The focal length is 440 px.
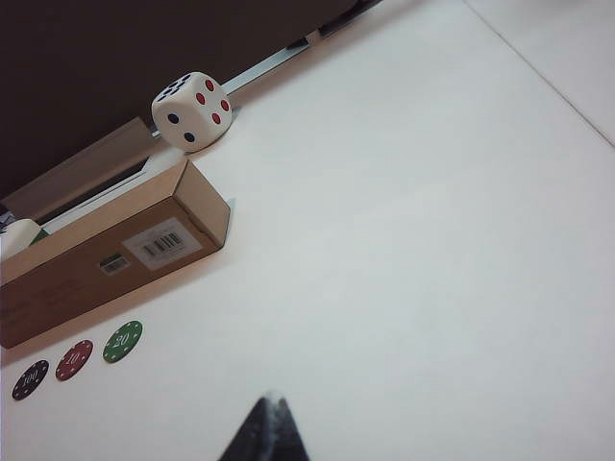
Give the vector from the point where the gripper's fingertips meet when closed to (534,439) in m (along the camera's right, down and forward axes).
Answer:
(0.094, 0.043, 0.072)

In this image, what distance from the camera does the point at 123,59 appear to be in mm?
708

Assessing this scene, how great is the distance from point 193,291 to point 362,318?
0.17 metres

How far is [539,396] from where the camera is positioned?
17.7 cm

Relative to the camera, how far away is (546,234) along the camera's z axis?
23.0cm

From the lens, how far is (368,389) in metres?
0.22

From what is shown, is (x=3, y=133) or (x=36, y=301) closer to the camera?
(x=36, y=301)

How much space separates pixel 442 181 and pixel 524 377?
0.15 metres

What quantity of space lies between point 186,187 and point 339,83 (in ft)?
0.83

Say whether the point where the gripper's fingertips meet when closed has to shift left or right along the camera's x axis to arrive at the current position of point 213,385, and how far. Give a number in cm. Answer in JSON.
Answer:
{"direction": "left", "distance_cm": 5.3}

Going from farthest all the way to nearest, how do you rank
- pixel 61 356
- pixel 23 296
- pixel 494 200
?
pixel 23 296
pixel 61 356
pixel 494 200

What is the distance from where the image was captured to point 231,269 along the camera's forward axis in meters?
0.36

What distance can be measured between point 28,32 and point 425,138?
66.7 cm

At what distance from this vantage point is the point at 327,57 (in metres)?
0.63

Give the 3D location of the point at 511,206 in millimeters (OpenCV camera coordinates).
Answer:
(116, -13, 256)

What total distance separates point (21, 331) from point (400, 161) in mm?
423

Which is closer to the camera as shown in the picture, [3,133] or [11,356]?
[11,356]

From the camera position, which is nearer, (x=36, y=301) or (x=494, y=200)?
(x=494, y=200)

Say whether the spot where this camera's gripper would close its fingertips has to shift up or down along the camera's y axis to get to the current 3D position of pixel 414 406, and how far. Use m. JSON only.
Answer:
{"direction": "down", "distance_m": 0.044}

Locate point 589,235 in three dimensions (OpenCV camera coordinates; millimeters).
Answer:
(137, 3, 217)

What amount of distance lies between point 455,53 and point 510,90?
0.11 meters

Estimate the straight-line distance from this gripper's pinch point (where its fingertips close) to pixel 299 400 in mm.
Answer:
149

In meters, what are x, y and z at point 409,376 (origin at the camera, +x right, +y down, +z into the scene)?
(0.047, 0.071, 0.212)

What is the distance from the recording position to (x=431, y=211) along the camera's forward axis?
287mm

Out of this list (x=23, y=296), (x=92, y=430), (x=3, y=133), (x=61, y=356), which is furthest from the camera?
(x=3, y=133)

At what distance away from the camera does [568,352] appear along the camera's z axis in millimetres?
183

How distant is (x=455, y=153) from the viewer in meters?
0.32
